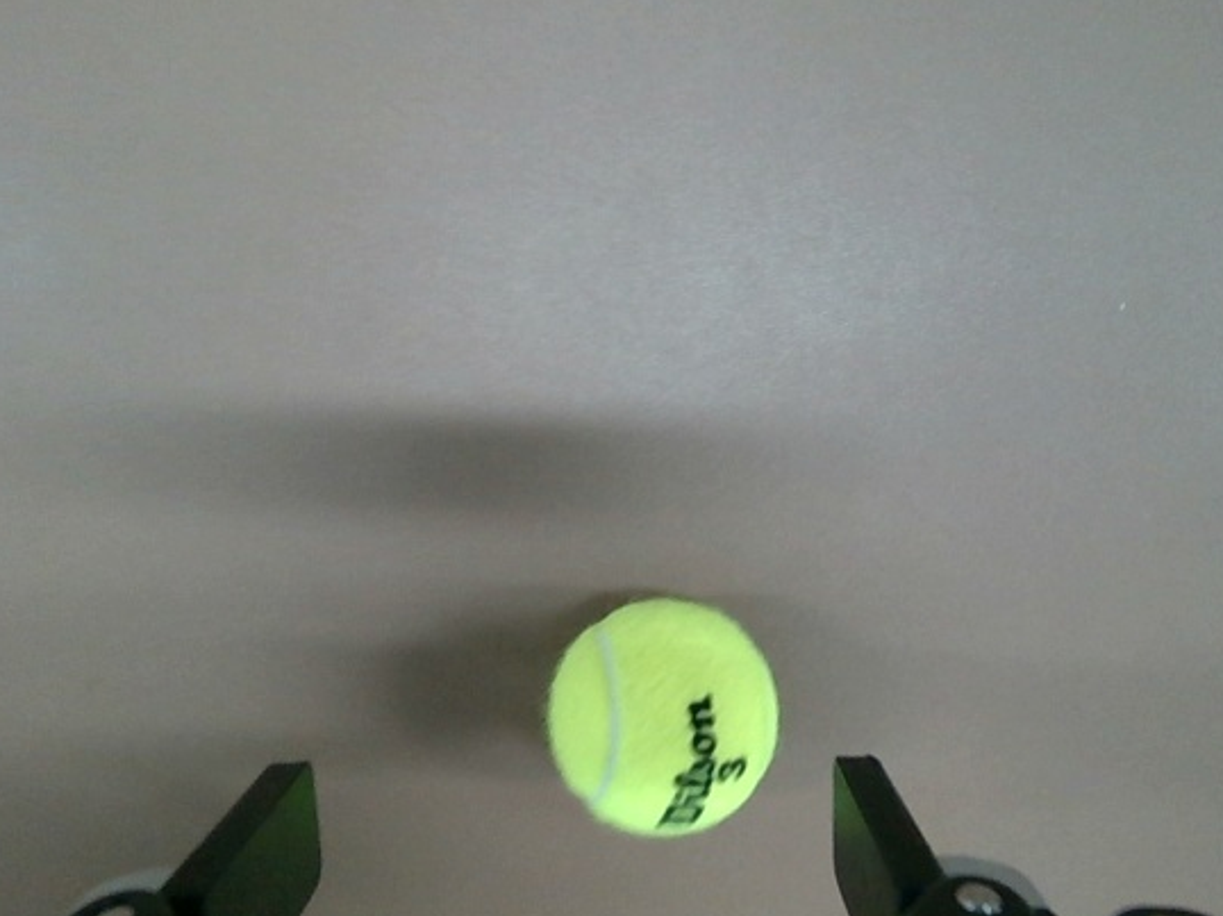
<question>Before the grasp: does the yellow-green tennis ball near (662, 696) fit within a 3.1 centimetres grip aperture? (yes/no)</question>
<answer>No</answer>
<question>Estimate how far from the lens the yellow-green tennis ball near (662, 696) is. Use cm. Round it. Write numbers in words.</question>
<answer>Twenty-four centimetres</answer>
